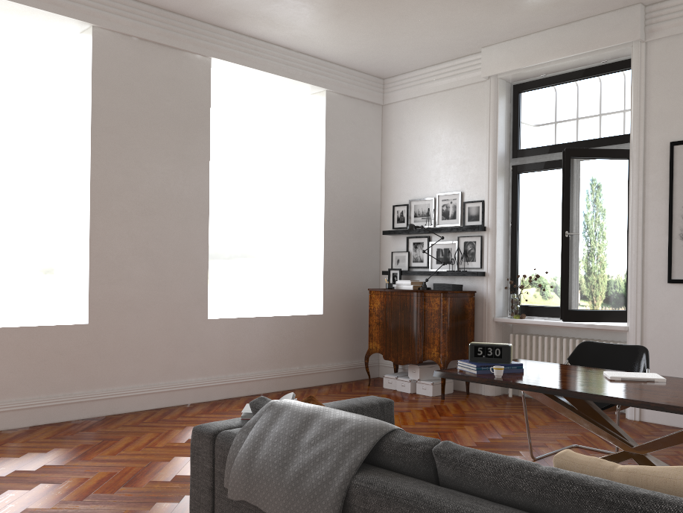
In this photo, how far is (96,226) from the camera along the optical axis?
247 inches

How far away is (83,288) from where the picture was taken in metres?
6.29

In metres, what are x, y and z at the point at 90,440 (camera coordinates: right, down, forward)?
(-2.03, 1.49, 5.35)

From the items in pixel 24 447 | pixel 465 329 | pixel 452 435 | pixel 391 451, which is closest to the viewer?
pixel 391 451

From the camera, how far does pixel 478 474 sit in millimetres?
2145

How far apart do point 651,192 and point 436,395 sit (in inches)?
124

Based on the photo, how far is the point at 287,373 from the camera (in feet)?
25.5

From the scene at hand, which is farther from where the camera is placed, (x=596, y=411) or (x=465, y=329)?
(x=465, y=329)

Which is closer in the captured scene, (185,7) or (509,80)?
(185,7)

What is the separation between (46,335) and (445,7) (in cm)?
485

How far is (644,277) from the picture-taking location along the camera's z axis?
630 centimetres

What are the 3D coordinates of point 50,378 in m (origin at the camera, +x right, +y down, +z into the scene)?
(-2.61, 1.09, 5.95)

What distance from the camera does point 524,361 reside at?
4.82 metres

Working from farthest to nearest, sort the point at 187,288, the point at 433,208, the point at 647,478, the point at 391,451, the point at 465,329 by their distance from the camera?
the point at 433,208
the point at 465,329
the point at 187,288
the point at 391,451
the point at 647,478

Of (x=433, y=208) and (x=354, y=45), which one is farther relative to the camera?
(x=433, y=208)

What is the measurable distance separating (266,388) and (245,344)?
1.93ft

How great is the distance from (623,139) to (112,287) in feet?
17.5

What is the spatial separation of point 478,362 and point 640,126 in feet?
11.5

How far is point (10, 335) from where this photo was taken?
18.8 ft

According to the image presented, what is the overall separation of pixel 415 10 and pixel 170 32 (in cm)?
247

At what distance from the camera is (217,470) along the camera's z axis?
2.97 metres

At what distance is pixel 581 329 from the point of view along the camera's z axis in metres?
7.16

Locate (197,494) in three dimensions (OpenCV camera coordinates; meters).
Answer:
(-0.67, 1.11, 3.07)
